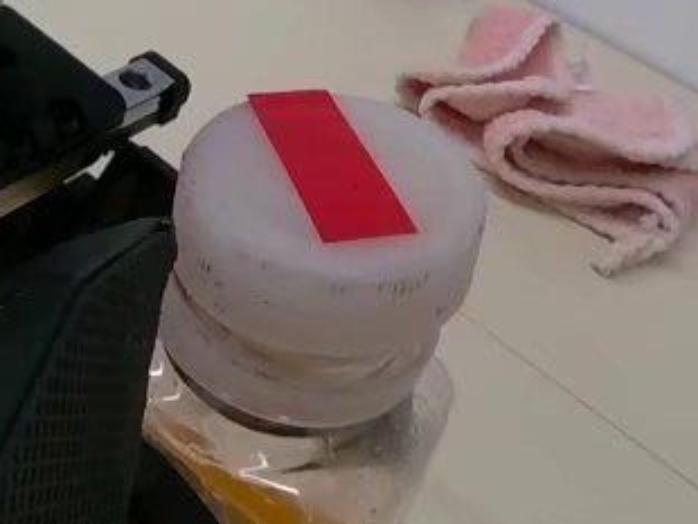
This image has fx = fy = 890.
Which is further off, the surface at 575,21 or the surface at 91,511?
surface at 575,21

Between the surface at 284,151 and the surface at 91,79, what's the distance (inches)? Digits only.
2.3

Tell me how far into the scene the surface at 91,79 sits, measured from the camera. Answer in inches. Digits only.
6.1

